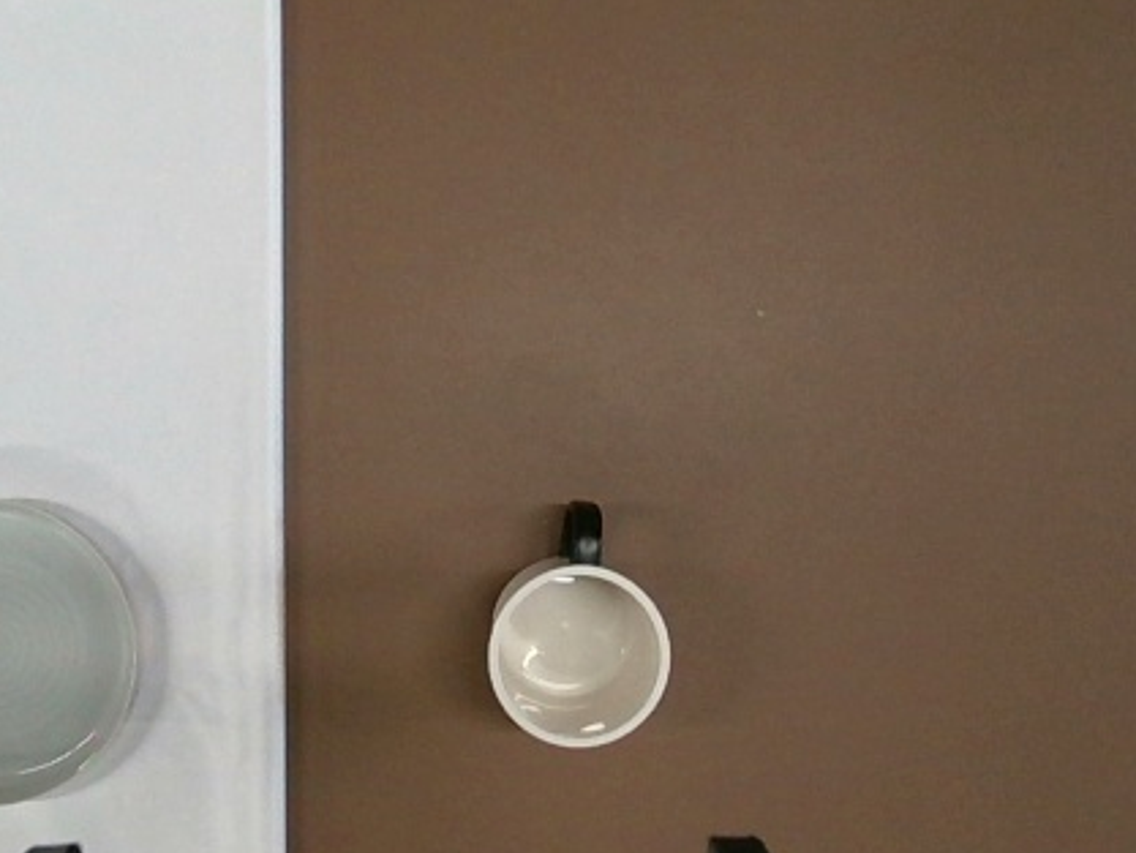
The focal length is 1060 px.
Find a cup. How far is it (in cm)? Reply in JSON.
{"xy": [578, 636], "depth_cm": 62.7}
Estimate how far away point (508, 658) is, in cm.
62.9
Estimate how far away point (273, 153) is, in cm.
62.4
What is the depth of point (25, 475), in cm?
63.4
